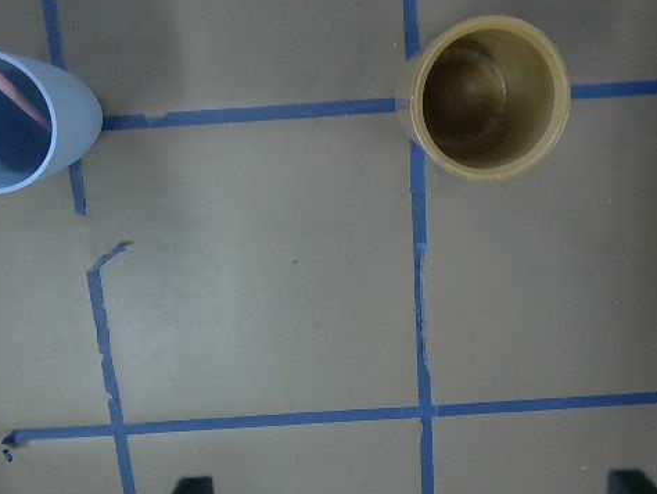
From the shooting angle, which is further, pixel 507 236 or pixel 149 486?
pixel 149 486

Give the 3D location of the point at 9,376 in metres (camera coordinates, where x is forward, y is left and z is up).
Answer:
(0.507, 0.246, -0.100)

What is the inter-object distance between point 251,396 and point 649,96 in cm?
36.3

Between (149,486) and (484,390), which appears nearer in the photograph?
(484,390)

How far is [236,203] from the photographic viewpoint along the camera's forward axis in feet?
1.532

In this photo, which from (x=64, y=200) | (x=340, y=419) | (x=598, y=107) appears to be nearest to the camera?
(x=598, y=107)

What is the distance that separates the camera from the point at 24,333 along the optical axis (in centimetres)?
49.8

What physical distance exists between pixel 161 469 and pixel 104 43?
0.325m

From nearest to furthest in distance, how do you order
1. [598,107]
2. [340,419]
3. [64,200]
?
1. [598,107]
2. [64,200]
3. [340,419]

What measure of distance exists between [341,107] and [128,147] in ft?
0.501

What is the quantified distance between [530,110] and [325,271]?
187mm

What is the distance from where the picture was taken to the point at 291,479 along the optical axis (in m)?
0.518

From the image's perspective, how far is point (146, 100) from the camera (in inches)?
17.84

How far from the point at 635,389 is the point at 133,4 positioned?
1.508ft

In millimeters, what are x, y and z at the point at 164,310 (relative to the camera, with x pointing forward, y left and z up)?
(488, 123, -47)

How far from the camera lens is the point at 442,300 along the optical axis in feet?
1.566

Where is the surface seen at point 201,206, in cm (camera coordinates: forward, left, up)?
(46.9, 9.1, 2.9)

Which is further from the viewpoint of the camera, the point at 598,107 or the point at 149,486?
the point at 149,486

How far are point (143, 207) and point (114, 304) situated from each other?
0.257 ft

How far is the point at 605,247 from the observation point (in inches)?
18.23

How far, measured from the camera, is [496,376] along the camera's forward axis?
1.608 ft

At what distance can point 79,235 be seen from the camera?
0.478 meters

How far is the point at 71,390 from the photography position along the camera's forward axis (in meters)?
0.508
